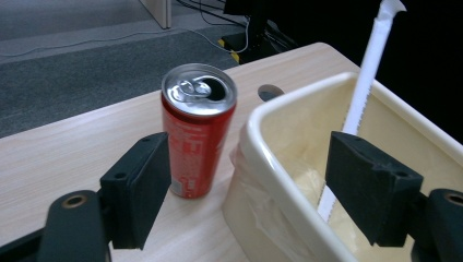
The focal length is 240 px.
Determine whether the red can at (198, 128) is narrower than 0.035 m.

no

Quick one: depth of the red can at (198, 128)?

The red can at (198, 128) sits 166 mm from the camera.

